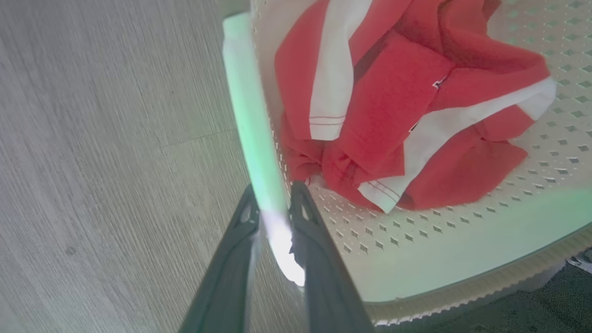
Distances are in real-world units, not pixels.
How far is it from the spot at column 5, row 263 over to the spot at column 521, row 16?
Answer:
55.4 cm
How far is it from the spot at column 197, row 16 over to the spot at column 181, row 81?
Answer:
6.0 cm
How far is it from the spot at column 115, row 296 over to the spot at column 63, row 130?
Answer:
19.2 cm
How much distance separates the camera from the spot at column 197, row 16?
Answer:
21.7 cm
